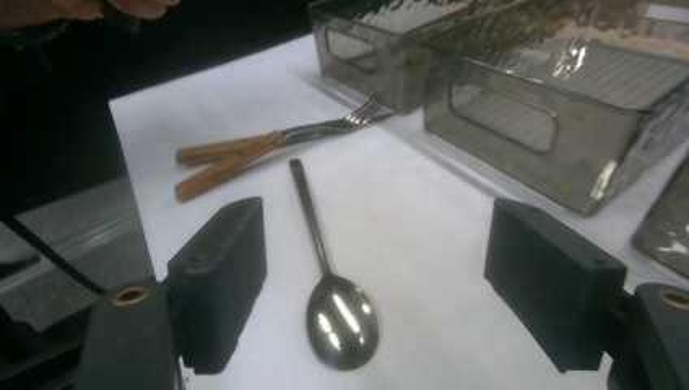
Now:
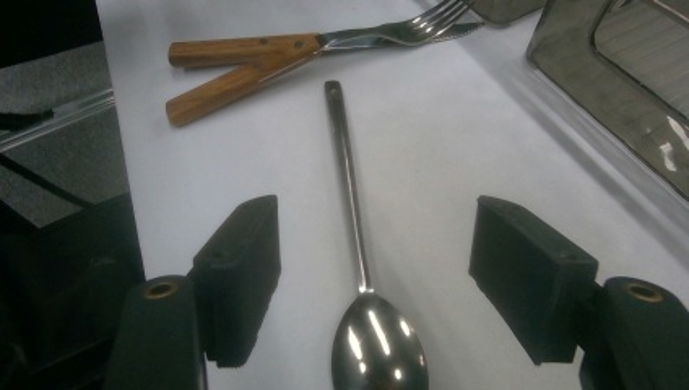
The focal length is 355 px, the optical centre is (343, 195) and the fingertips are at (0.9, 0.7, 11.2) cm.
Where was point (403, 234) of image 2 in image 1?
[353, 242]
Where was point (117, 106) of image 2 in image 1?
[137, 198]
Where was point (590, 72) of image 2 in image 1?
[459, 127]
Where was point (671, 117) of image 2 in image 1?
[515, 146]
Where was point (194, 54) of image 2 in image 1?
[194, 153]
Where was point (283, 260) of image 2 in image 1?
[269, 263]
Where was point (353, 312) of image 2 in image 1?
[319, 296]
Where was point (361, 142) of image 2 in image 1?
[318, 192]
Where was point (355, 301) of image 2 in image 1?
[319, 284]
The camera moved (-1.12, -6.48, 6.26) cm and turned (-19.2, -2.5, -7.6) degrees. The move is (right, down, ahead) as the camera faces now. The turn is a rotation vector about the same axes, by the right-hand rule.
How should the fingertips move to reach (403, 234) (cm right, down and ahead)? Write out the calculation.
In image 1: (353, 242)
Lens distortion: small
Without the rotation = (353, 242) rotated by (19.2, 2.5, 7.6) degrees = (370, 124)
Parallax in y = 124 − 234 = -110 px
Pixels from centre = 124 − 195 = -71 px
Depth = (focal length × move down − pixels from centre × move ahead) / parallax = (355 × (-6.48) − (-71) × 6.26) / (-110) = (-2300.4 − (-444.46)) / (-110) = -1855.94 / (-110) = 16.9 cm
Right of the camera = (x − centre x) × depth / focal length = (403 − 343) × 16.9 / 355 = 2.9 cm
Down from the camera = (y − centre y) × depth / focal length = (234 − 195) × 16.9 / 355 = 1.9 cm
Offset = (right, down, depth) − fingertips = (2.9, 1.9, 16.9) − (0.9, 0.7, 11.2) = (2.0, 1.2, 5.7) cm
Would the fingertips close on that exact spot? no
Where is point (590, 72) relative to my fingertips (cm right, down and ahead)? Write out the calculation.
In image 1: (459, 127)
Lens distortion: small
Without the rotation = (459, 127) rotated by (19.2, 2.5, 7.6) degrees = (510, 8)
Parallax in x = 510 − 590 = -80 px
Pixels from centre = 510 − 343 = 167 px
Depth = (focal length × move right − pixels from centre × move ahead) / parallax = (355 × (-1.12) − 167 × 6.26) / (-80) = (-397.6 − 1045.42) / (-80) = -1443.02 / (-80) = 18.0 cm
Right of the camera = (x − centre x) × depth / focal length = (590 − 343) × 18.0 / 355 = 12.5 cm
Down from the camera = (y − centre y) × depth / focal length = (72 − 195) × 18.0 / 355 = -6.2 cm
Offset = (right, down, depth) − fingertips = (12.5, -6.2, 18.0) − (0.9, 0.7, 11.2) = (11.6, -6.9, 6.8) cm
Would the fingertips close on that exact spot? no
